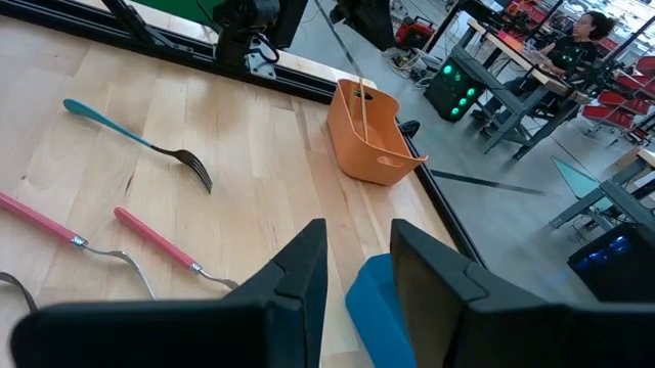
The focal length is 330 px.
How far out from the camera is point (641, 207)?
2.368 m

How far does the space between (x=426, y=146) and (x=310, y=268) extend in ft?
9.717

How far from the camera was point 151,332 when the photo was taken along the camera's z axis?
0.115 feet

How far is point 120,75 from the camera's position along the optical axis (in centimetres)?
48.4

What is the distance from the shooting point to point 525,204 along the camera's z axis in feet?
9.612

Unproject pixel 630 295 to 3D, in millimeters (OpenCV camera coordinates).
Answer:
(1999, 744, 2165)

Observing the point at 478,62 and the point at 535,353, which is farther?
the point at 478,62

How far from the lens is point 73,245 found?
297 millimetres

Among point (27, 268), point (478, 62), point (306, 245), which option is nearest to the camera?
point (306, 245)

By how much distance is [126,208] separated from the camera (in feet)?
1.131

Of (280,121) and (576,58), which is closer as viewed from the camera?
(280,121)

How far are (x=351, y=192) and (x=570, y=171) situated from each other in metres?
4.523

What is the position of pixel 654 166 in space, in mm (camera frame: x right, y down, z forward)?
(2291, -116, 2305)

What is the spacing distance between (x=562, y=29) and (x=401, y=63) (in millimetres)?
1673

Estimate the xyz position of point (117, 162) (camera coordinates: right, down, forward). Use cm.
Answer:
(-24.0, -2.4, 37.8)

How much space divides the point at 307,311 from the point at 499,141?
3832mm

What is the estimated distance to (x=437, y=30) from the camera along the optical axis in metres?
4.189

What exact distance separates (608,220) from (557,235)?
0.473 metres

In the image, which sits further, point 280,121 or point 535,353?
point 280,121

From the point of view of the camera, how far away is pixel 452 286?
0.065 meters

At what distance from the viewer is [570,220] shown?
120.41 inches

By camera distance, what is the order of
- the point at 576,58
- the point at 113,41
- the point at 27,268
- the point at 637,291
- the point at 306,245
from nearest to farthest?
the point at 306,245 < the point at 27,268 < the point at 113,41 < the point at 637,291 < the point at 576,58

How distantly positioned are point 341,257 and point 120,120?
334mm
